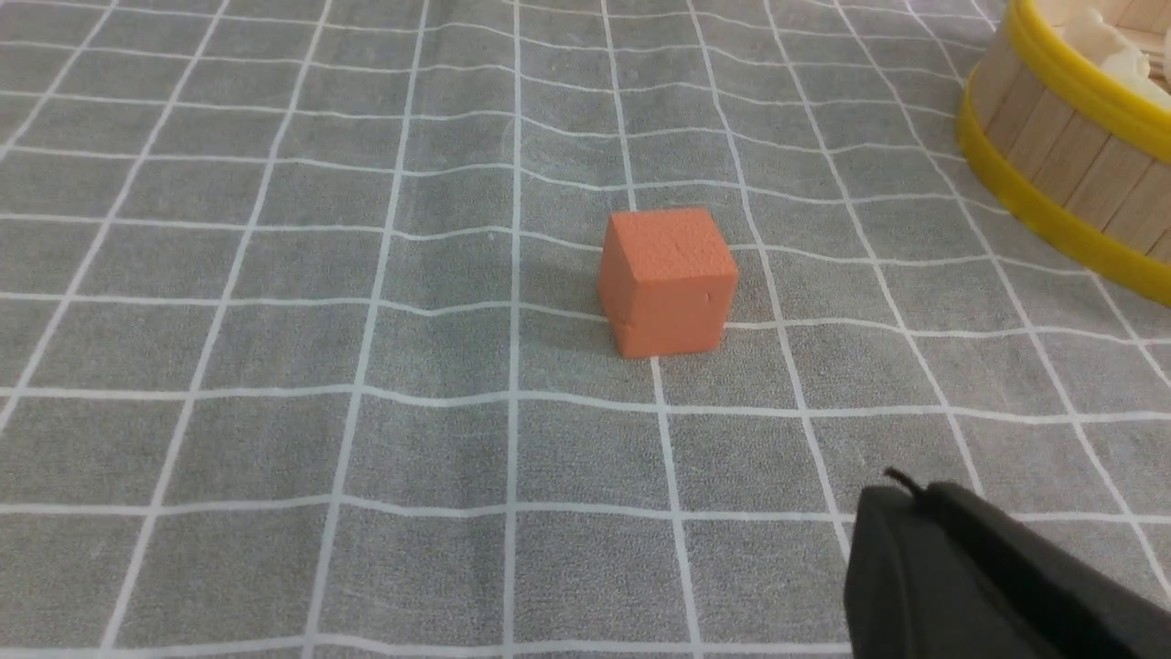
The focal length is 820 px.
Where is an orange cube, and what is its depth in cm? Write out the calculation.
Pixel: (668, 278)
Edges: (663, 210), (673, 354)
Apparent size = √((673 - 663)² + (354 - 210)²) = 144 px
True size ≈ 4.9 cm
Distance = focal length · true size / apparent size = 820 · 4.9 / 144 = 27.9 cm
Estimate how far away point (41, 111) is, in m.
0.344
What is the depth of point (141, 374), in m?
0.256
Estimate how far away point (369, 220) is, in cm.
31.7
